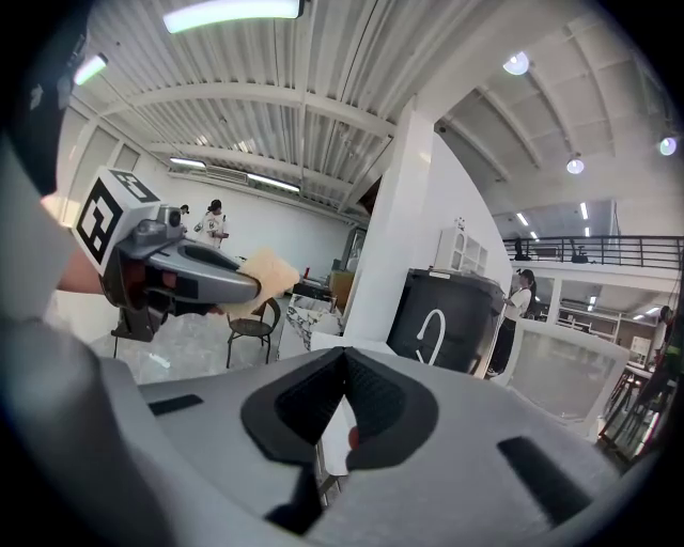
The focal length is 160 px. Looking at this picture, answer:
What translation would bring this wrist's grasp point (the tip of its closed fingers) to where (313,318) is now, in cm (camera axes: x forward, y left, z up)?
(111.2, 24.3, -34.2)

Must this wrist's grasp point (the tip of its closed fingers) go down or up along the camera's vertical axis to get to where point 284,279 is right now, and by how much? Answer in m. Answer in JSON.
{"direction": "up", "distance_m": 0.042}

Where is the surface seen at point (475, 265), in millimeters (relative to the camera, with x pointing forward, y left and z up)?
(2210, -2119, 56)

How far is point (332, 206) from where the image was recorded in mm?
4649

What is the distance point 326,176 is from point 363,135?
4.769ft

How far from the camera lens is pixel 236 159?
2.58m

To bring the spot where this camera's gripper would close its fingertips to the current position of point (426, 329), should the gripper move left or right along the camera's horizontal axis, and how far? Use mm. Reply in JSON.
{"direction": "right", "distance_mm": 485}

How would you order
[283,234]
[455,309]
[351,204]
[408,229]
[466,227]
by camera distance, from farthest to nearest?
[283,234], [351,204], [466,227], [408,229], [455,309]

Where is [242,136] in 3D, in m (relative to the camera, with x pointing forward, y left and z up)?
(2.116, 1.882, 2.419)

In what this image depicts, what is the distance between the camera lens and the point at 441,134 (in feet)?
11.47

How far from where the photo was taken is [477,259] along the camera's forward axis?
221.7 cm

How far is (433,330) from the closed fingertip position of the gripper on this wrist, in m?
0.92

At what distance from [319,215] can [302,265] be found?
159.2 cm

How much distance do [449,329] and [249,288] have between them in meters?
0.93

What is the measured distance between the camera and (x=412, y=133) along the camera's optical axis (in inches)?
38.98

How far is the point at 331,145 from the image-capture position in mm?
2204

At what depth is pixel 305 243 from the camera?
15.100 ft

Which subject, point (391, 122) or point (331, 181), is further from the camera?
point (331, 181)

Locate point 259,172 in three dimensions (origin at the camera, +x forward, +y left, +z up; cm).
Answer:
(329.2, 210.1, 235.1)

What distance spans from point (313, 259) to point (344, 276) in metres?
2.64

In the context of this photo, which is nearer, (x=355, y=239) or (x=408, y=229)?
(x=408, y=229)

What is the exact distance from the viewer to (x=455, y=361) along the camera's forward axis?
2.168 ft

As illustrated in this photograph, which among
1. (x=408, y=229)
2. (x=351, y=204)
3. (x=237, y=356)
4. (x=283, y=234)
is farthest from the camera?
(x=283, y=234)

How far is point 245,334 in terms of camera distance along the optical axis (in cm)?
123.4

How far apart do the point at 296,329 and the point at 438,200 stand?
2584 millimetres

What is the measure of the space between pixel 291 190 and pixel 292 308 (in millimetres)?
4271

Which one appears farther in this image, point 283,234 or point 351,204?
point 283,234
